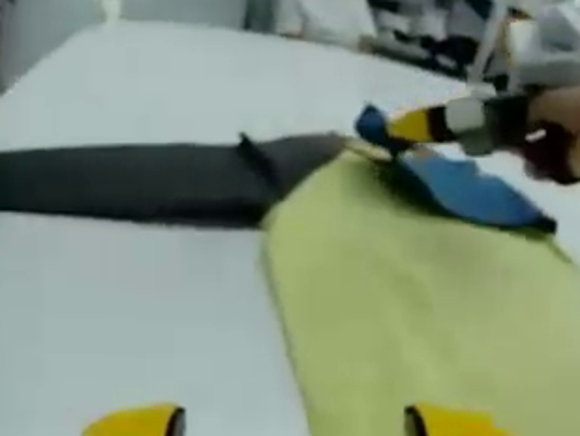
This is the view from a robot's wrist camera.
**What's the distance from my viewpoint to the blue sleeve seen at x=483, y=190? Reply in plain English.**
Looks like 0.373 metres.

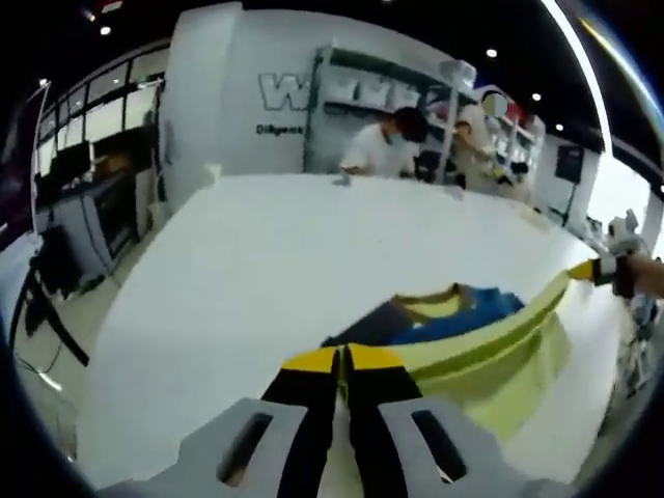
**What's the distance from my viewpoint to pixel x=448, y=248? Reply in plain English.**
Looks like 0.571 metres.

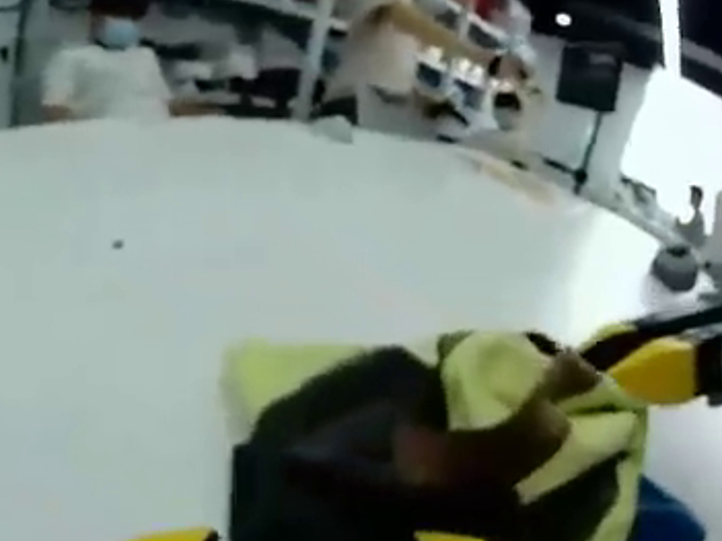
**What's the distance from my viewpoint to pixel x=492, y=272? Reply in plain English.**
Looks like 0.443 metres.

